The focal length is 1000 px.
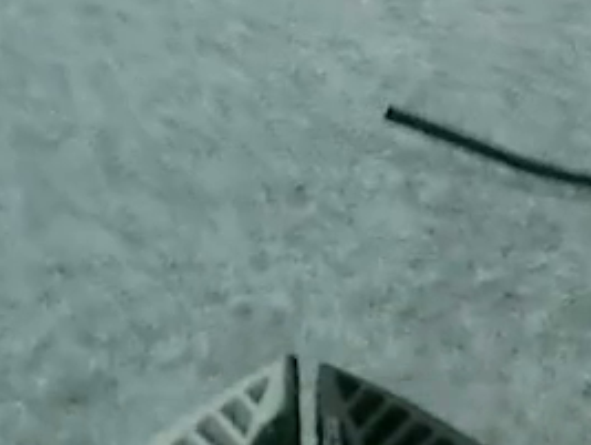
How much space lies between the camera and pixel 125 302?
0.807 ft

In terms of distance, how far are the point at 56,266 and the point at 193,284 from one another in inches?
1.31

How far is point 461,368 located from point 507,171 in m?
0.069

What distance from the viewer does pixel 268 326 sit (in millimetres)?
244

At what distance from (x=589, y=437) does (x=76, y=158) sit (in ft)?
0.495

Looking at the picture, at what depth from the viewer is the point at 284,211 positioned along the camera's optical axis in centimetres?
27.0

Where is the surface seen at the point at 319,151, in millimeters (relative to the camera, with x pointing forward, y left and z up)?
(288, -7, 20)

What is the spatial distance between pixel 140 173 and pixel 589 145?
0.135 meters

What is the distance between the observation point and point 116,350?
23.7 centimetres

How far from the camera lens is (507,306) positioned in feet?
0.824

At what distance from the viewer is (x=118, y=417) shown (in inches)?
8.83

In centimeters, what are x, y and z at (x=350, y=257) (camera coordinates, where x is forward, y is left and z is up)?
(26.0, -1.4, -0.9)

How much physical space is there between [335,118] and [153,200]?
0.063 metres

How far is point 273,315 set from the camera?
0.809ft

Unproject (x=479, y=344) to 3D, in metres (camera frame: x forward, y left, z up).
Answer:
(0.243, -0.045, -0.030)

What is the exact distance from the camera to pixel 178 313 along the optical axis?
0.245 m

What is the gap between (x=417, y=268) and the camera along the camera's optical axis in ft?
0.846

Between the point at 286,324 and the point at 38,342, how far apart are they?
5.7 centimetres
